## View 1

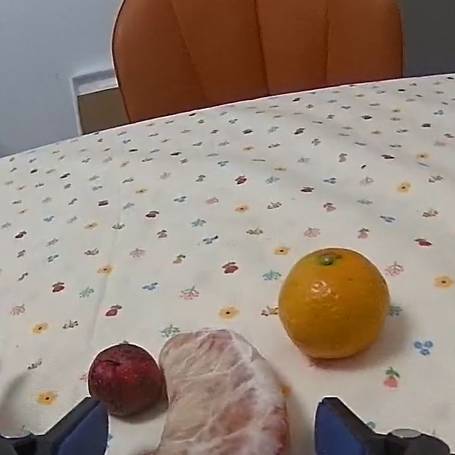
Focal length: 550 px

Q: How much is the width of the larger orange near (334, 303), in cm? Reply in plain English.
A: Approximately 3.9 cm.
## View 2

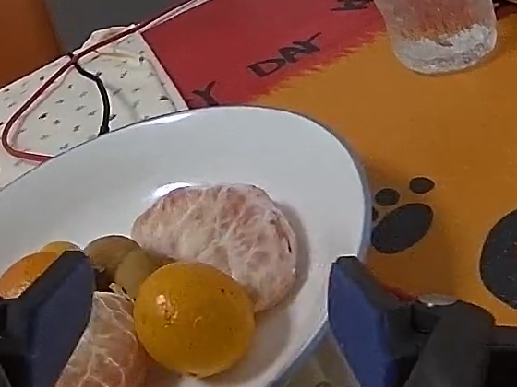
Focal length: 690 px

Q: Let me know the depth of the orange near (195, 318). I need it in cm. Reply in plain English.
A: 21.1 cm, roughly.
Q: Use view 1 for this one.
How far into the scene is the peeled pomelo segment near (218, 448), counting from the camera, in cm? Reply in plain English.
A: Looks like 15.0 cm.
